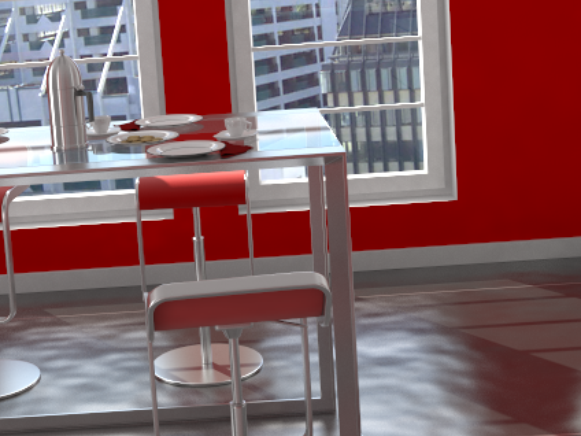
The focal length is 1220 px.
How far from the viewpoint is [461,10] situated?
5.46m

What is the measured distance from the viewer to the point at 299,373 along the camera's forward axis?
176 inches

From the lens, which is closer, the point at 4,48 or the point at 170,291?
the point at 170,291

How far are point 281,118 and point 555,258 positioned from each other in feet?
7.72

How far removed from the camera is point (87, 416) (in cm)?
406

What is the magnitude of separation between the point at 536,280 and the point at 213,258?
1.44 m

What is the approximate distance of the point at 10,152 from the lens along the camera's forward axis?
346 cm

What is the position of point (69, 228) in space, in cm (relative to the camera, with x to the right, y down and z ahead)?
(-102, 5, 556)

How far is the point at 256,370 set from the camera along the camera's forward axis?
4485 millimetres

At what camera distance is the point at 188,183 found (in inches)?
168

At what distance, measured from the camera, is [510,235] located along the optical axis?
5.72 metres

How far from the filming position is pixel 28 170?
318 cm

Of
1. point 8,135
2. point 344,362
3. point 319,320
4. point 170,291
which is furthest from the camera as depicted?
point 8,135

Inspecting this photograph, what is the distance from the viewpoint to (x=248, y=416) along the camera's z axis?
13.5ft

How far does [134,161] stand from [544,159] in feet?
9.45

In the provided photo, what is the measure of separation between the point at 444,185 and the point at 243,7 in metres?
1.25

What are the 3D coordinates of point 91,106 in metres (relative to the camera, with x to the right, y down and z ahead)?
(-0.57, -0.32, 3.43)

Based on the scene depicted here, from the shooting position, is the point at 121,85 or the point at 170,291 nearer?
the point at 170,291

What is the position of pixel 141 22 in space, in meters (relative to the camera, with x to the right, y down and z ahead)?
(-0.68, -0.89, 5.47)

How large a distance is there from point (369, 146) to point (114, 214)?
1.23 meters

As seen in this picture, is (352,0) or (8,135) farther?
(352,0)

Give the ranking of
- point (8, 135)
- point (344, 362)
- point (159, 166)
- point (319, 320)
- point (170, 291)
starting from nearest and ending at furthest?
point (170, 291)
point (319, 320)
point (159, 166)
point (344, 362)
point (8, 135)

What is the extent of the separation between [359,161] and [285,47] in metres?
0.64
